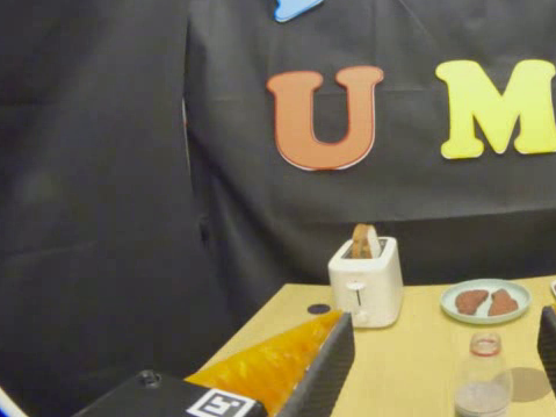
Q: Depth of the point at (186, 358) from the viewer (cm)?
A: roughly 103.7 cm
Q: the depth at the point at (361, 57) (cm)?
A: roughly 94.4 cm
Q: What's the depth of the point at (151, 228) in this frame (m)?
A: roughly 1.006 m
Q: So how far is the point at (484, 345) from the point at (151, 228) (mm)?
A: roughly 891 mm
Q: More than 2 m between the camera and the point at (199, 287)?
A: no
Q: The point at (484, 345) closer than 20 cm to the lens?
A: no
